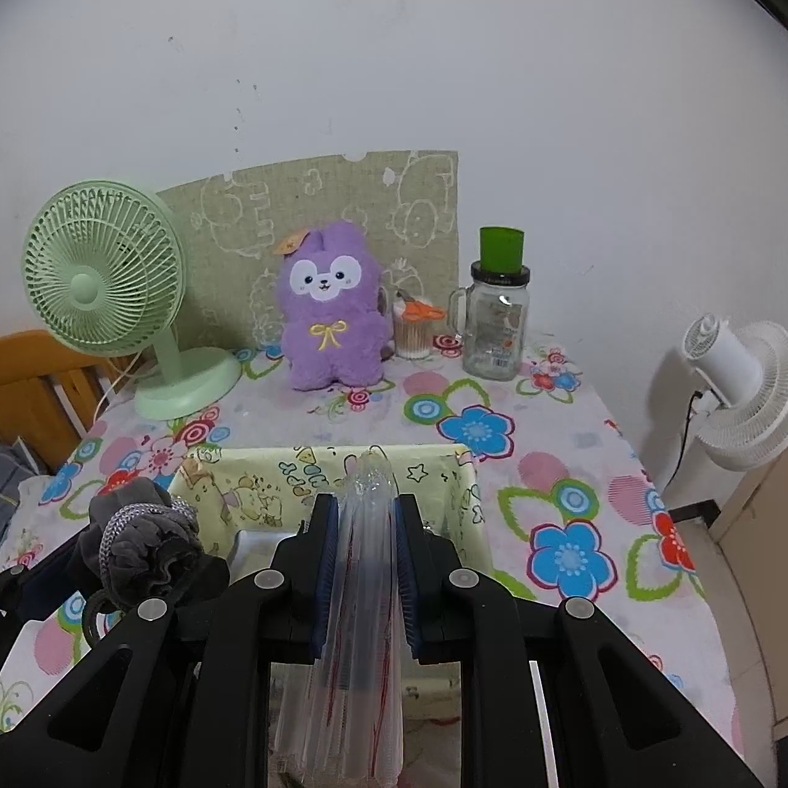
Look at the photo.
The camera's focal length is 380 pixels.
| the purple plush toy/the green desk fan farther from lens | The purple plush toy. |
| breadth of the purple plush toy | 12.2 cm. |
